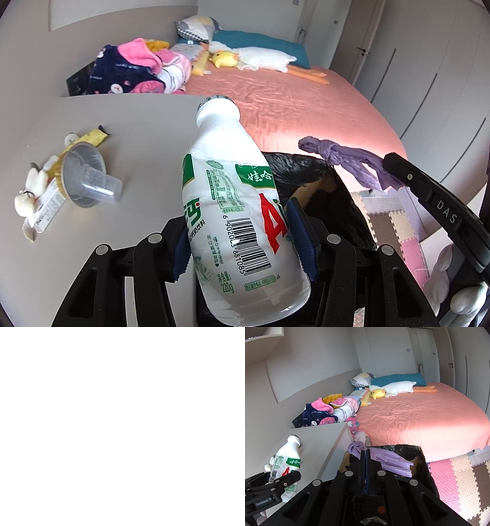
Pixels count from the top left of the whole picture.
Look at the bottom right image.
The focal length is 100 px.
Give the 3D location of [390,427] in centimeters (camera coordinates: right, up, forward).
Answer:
(19.8, -1.0, 85.7)

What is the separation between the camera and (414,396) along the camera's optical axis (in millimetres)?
1277

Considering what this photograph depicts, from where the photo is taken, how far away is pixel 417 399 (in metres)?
1.186

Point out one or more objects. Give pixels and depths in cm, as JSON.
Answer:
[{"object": "knotted purple plastic bag", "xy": [382, 457], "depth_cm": 15.8}, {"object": "black-lined trash bin", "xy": [424, 465], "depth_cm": 28.7}, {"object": "pink sheet", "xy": [424, 418], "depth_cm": 84.0}]

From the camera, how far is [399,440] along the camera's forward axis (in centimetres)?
82.5

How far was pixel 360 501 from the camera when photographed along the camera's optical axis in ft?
1.306

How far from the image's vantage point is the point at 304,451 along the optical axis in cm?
35.8

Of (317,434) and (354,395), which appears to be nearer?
(317,434)

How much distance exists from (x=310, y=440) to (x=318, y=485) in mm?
423

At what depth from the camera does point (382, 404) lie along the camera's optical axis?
1256 mm

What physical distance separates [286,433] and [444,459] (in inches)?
59.00

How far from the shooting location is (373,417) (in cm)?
103.3

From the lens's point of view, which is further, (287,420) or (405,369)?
(405,369)

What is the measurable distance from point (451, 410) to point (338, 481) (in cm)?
120.6

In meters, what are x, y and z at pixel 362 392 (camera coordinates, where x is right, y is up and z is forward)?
(-0.076, 0.556, 1.598)

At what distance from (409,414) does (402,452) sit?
0.653m

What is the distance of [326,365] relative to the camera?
3.528ft

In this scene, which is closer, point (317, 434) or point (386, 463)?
point (386, 463)
